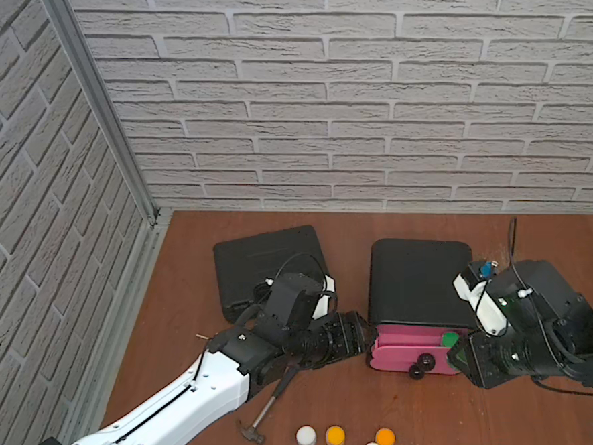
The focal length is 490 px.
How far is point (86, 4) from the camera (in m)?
0.875
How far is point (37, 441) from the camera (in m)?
0.848
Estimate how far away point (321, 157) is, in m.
1.141
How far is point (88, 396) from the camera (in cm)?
97.6
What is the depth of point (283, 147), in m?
1.118
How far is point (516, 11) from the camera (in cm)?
88.3
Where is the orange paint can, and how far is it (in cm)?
(384, 437), 85.3 cm
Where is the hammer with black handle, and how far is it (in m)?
(252, 433), 0.872 m
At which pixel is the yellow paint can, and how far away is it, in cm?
(335, 438), 84.9 cm
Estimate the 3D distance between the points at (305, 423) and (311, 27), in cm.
72.9
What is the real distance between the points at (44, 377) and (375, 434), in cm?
59.1
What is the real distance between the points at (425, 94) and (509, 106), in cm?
18.4
